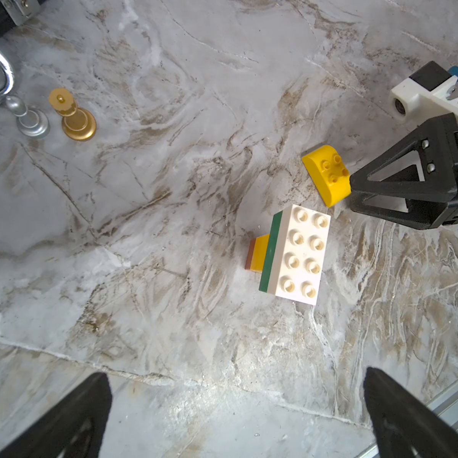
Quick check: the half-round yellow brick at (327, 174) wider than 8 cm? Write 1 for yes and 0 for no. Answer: 0
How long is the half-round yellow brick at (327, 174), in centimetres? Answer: 6 cm, roughly.
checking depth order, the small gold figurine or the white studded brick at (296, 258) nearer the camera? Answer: The white studded brick, by the look of it.
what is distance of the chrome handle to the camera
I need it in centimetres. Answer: It's about 23 cm away.
